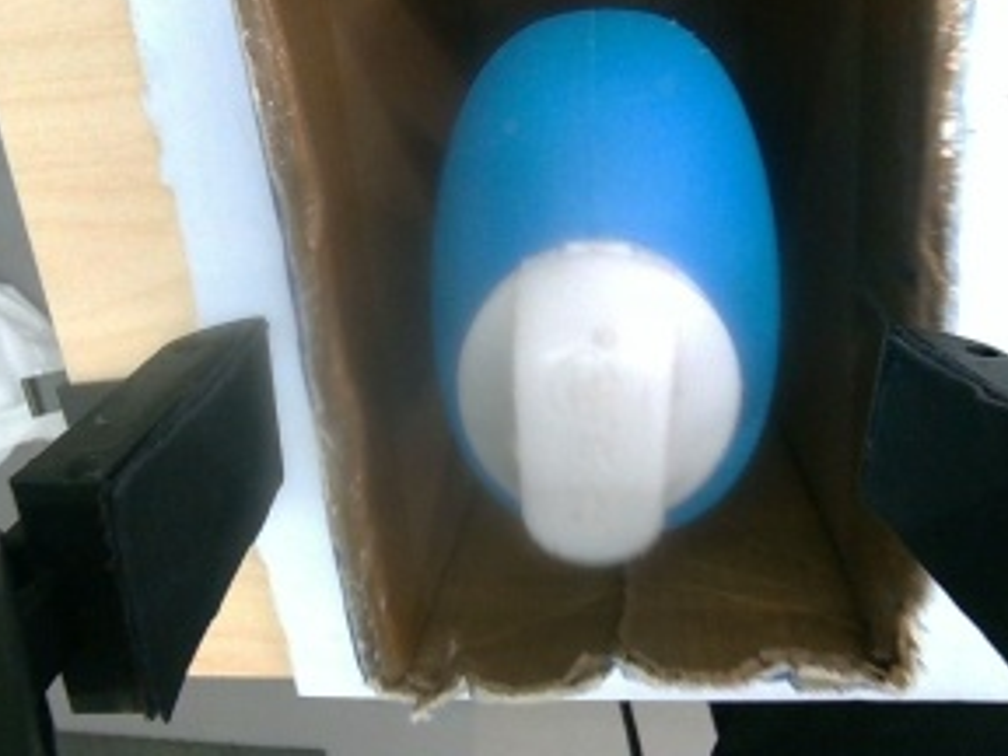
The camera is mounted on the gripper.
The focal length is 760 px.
From the white cap @ <596, 379>, how far is the light blue bottle @ <607, 264>?
Around 1.1 centimetres
4 centimetres of clearance, enough for the white cap? Yes or no?
Yes
Need depth of the white cap from the camera.
Around 6.7 centimetres
